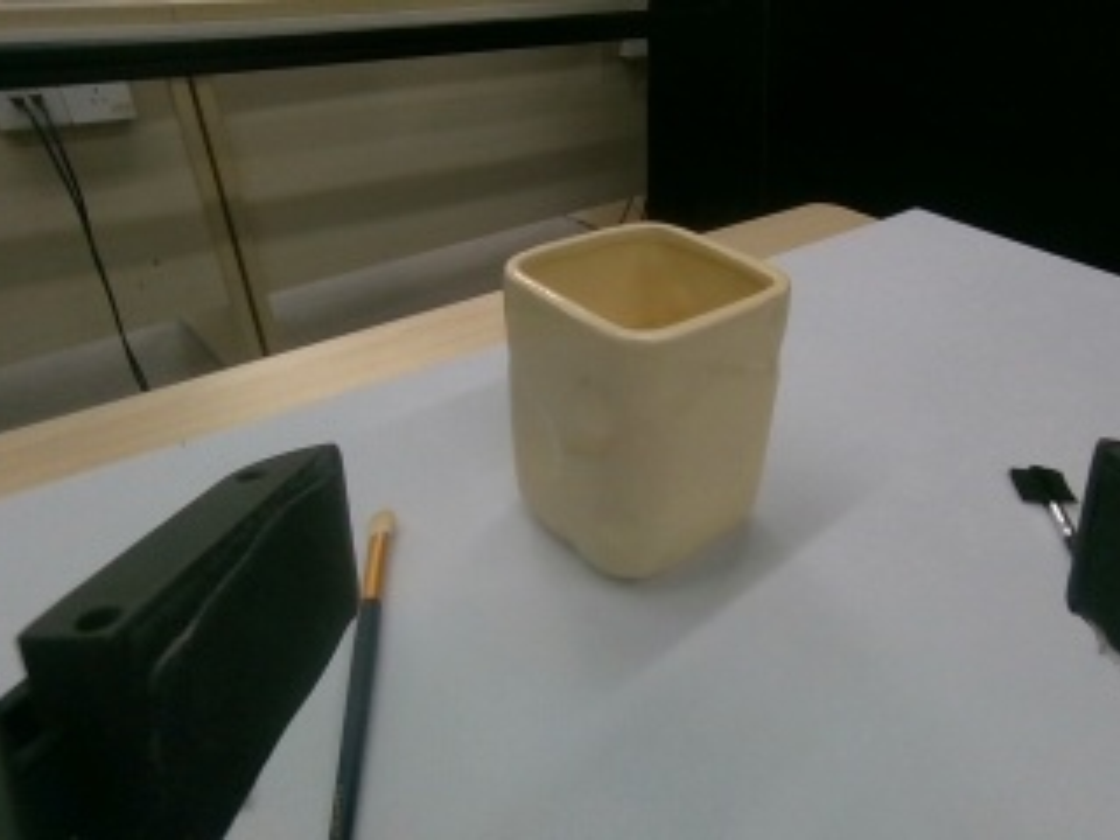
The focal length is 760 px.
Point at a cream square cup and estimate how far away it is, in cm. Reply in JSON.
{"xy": [645, 309], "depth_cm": 32.4}
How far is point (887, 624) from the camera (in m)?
0.28
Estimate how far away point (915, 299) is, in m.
0.52
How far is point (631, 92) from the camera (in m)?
1.78
